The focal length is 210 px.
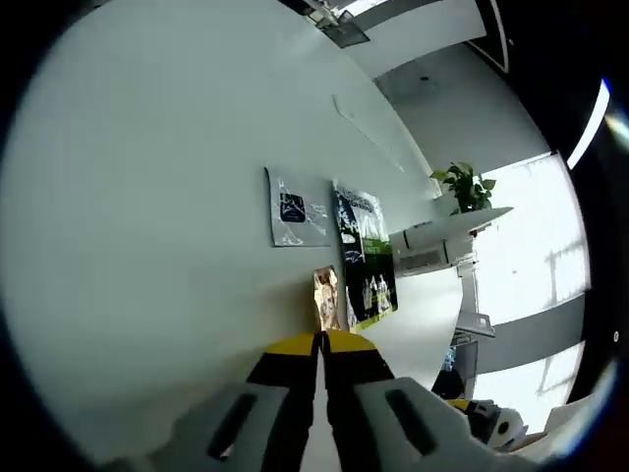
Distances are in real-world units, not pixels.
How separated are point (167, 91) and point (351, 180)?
22.2cm

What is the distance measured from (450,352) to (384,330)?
5.876 feet

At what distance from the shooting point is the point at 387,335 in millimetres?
228

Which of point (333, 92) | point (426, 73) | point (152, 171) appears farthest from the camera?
point (426, 73)

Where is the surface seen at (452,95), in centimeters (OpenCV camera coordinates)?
(185.5, -192.8, 190.0)

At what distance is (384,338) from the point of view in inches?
8.68

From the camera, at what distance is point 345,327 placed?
0.556ft

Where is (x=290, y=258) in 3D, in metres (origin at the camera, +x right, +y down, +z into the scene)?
(-0.020, 0.016, 0.148)

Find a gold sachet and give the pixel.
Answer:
[326,298]

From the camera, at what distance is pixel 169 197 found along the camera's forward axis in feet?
0.300

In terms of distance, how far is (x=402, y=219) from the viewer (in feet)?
1.220

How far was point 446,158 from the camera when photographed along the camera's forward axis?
2.073 meters

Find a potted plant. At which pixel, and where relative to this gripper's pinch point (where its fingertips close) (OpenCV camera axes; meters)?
(466, 187), offset (0.728, -0.289, 0.679)

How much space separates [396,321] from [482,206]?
0.922 metres

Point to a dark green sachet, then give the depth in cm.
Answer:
(366, 258), 21.5 cm

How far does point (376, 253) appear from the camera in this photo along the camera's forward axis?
0.236 m

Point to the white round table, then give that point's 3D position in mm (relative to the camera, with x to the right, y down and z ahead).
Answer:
(146, 246), at (-85, 5, 77)

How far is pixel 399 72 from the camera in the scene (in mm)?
2335

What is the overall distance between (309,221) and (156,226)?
0.383 feet

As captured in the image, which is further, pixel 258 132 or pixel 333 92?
pixel 333 92

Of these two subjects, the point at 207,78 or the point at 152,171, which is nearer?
the point at 152,171
